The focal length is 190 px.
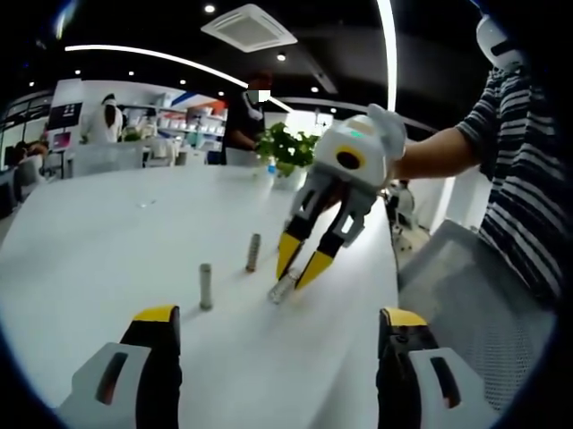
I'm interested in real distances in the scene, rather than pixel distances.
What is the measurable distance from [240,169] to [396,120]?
130.2cm

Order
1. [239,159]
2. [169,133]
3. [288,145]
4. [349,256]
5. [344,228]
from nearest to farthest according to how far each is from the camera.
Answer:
[344,228] < [349,256] < [288,145] < [239,159] < [169,133]

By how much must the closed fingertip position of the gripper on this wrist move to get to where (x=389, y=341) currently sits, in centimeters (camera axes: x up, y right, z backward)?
(0.4, 4.4, 5.3)

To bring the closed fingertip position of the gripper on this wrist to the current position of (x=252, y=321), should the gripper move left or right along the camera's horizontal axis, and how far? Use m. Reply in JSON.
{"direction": "left", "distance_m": 0.038}

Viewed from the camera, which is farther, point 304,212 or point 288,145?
point 288,145

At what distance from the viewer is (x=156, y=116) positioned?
3320 millimetres

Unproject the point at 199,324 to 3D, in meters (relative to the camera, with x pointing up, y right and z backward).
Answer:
(-0.108, -0.088, -0.162)

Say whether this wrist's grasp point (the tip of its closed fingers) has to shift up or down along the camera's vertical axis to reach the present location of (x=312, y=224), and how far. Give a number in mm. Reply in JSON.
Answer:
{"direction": "up", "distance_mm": 54}

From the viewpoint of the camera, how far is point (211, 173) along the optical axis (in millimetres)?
955

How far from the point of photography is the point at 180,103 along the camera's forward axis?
3.74 m

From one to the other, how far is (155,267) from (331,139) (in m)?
0.27

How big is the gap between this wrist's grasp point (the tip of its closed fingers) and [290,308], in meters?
0.12

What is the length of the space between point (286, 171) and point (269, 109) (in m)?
5.65

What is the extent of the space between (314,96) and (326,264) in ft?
17.91

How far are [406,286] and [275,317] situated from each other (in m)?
0.29

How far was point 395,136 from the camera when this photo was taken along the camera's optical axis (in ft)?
0.45

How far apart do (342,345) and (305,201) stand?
0.554 feet

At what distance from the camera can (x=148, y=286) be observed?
0.18 metres

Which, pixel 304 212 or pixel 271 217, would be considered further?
pixel 271 217

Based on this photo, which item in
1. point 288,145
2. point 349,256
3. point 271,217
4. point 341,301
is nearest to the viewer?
point 341,301

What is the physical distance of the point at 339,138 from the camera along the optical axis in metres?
0.15

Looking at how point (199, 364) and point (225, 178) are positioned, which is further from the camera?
point (225, 178)

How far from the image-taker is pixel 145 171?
2.493 ft

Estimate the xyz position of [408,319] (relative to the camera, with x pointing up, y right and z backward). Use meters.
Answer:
(-0.054, 0.068, -0.077)

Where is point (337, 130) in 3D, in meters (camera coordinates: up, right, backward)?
(0.077, 0.046, -0.145)

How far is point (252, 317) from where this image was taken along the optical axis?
0.19 meters

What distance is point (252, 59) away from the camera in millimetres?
2858
